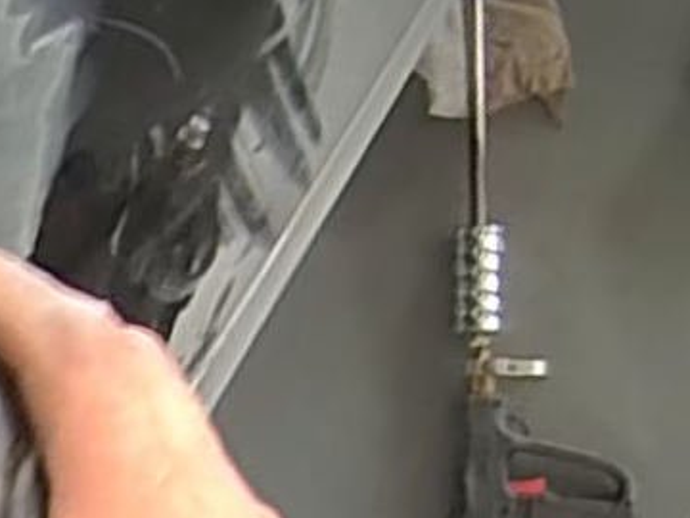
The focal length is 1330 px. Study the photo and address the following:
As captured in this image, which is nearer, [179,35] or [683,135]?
[179,35]

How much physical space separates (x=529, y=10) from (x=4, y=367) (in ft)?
3.667

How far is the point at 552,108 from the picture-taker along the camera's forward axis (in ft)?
4.366

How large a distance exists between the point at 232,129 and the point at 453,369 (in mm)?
707

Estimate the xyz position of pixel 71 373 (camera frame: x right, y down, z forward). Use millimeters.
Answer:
(-52, 22, 266)

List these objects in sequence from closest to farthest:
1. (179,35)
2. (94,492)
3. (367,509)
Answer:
1. (94,492)
2. (179,35)
3. (367,509)

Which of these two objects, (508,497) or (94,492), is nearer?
(94,492)

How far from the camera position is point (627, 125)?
1.311m

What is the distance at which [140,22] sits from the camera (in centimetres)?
44.5

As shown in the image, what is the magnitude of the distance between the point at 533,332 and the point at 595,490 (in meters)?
0.167

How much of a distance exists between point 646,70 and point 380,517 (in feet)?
1.676

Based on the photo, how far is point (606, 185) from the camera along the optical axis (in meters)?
1.313

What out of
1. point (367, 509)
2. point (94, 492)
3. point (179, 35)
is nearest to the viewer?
point (94, 492)

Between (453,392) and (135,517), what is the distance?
3.411 ft

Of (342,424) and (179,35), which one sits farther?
(342,424)

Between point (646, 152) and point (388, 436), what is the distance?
14.97 inches

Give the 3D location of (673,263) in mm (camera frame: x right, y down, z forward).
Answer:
(328, 5, 1301)

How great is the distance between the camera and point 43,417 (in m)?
0.264

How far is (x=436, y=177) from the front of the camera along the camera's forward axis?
4.245 feet

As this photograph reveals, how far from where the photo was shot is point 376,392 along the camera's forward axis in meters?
1.272

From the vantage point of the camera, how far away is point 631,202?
130.9 centimetres

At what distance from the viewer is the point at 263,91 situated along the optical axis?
625 mm

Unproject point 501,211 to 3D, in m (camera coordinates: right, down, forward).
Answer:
(0.157, -0.047, 1.329)
